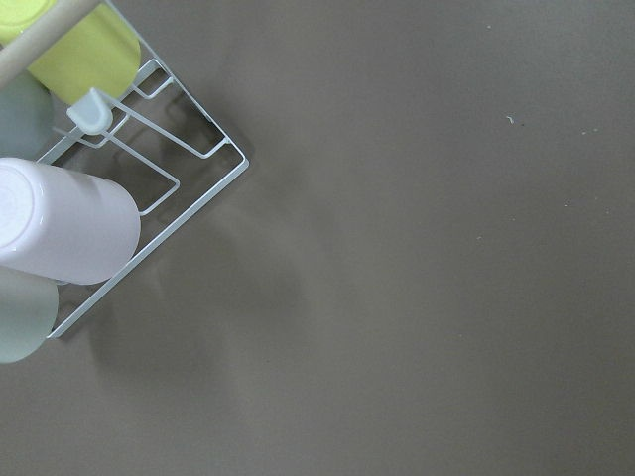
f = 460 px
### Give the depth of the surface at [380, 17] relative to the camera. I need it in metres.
Maybe 0.414 metres.

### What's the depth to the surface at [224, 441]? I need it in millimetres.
Around 371 millimetres.

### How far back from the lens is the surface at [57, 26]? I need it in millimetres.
I'd estimate 245 millimetres.

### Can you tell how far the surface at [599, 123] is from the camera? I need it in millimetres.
It's roughly 384 millimetres from the lens.

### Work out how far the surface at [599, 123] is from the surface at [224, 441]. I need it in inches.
Estimated: 15.9 inches.

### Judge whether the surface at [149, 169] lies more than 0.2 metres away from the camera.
Yes.

